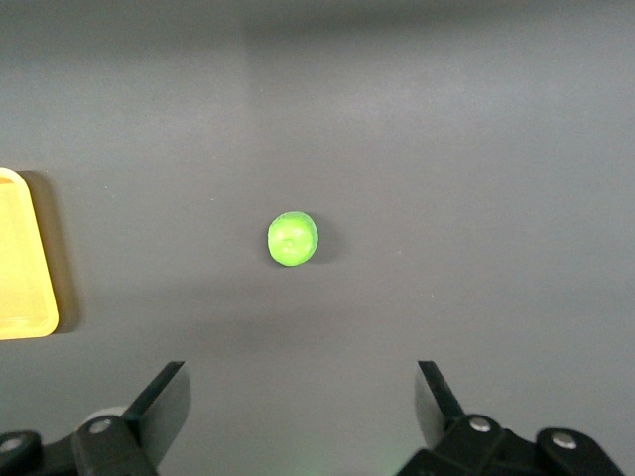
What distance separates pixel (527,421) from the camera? It's about 0.625 m away.
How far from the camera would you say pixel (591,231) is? Maybe 0.561 m.
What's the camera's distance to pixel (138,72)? Pixel (138,72) sits about 0.542 m away.
